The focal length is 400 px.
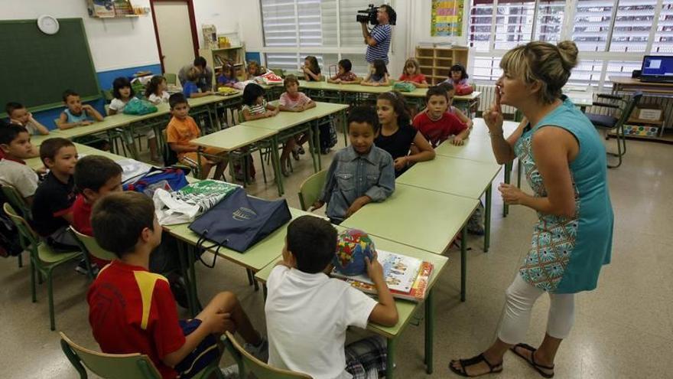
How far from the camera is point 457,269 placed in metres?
2.83

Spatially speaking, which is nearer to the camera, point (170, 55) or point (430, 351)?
point (430, 351)

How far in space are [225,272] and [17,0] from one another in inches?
229

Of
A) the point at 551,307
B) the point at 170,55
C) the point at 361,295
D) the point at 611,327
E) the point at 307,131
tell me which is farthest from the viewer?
the point at 170,55

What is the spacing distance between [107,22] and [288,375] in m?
7.57

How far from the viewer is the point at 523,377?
1.98 metres

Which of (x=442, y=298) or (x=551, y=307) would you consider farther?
(x=442, y=298)

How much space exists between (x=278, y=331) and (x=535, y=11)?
6.89 m

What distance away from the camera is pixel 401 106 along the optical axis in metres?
2.82

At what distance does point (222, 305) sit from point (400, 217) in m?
0.98

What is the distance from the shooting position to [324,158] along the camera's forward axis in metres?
5.36

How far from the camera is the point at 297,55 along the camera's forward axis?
352 inches

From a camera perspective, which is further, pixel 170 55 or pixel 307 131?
pixel 170 55

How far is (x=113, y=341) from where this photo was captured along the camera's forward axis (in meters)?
1.33

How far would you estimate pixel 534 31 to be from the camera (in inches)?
254

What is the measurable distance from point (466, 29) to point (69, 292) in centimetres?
668

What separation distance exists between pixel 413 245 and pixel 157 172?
1714mm

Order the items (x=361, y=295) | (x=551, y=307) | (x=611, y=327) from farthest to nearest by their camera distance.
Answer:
1. (x=611, y=327)
2. (x=551, y=307)
3. (x=361, y=295)

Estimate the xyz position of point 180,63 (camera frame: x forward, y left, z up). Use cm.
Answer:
(825, 326, 261)

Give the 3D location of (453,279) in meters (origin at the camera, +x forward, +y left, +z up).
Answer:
(2.72, -0.80, -0.62)

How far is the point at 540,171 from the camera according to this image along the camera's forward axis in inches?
56.0

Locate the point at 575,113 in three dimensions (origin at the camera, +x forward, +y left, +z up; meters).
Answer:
(1.42, -0.86, 0.27)

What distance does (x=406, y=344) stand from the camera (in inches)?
86.2
